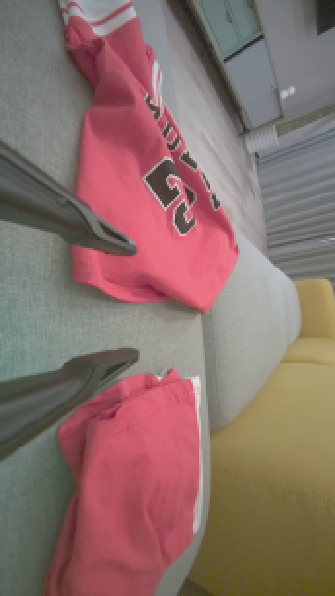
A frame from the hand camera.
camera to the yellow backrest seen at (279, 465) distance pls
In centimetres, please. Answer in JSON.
{"value_cm": 42.6}
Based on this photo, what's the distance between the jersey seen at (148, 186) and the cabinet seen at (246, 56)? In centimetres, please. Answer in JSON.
{"value_cm": 243.8}
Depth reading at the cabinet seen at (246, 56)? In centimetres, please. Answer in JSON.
{"value_cm": 170.1}
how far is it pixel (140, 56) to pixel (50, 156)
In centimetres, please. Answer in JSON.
{"value_cm": 18.3}
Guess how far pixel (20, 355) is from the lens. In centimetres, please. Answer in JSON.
{"value_cm": 13.7}
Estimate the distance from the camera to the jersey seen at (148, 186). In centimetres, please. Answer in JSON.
{"value_cm": 23.4}
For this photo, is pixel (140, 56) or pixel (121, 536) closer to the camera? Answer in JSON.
{"value": "pixel (121, 536)"}
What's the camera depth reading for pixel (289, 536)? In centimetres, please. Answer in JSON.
{"value_cm": 35.8}
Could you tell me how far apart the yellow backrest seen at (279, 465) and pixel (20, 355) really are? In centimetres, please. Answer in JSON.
{"value_cm": 52.2}
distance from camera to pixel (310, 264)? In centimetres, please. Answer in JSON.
{"value_cm": 302.3}
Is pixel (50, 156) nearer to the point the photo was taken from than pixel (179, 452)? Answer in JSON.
{"value": true}
